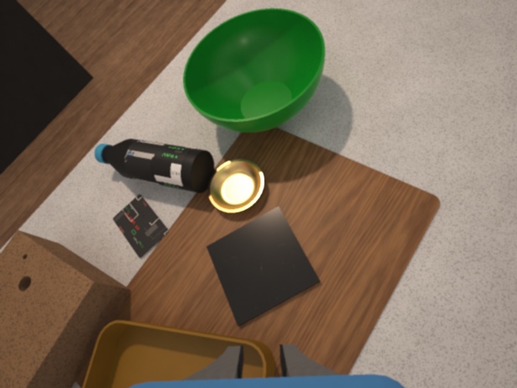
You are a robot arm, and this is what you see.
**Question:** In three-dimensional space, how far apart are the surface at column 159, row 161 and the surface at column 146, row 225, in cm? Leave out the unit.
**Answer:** 9.7

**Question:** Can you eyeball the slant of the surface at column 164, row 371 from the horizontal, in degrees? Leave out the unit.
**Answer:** 0

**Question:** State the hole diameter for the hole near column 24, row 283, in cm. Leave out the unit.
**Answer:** 1.8

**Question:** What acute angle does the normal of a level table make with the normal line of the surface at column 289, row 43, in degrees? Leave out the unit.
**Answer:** 57

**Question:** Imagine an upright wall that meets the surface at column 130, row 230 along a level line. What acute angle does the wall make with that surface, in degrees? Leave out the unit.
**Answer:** 90

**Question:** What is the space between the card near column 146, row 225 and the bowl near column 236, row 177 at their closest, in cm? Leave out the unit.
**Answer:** 7.5

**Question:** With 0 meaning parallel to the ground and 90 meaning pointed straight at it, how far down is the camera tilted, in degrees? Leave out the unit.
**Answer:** 61

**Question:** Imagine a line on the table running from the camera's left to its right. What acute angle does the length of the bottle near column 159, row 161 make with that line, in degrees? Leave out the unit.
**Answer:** 18

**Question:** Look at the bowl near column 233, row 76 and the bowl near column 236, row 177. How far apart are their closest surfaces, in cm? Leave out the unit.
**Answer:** 3.7

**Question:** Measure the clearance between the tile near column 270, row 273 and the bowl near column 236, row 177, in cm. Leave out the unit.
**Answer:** 1.8

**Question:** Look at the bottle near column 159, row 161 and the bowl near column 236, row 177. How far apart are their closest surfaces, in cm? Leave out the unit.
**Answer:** 0.6

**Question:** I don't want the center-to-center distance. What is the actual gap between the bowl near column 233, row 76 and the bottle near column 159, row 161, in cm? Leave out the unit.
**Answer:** 3.6

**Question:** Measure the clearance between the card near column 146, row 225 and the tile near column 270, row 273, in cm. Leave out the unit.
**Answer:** 6.6

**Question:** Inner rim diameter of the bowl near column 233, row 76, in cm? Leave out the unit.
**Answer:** 18.5

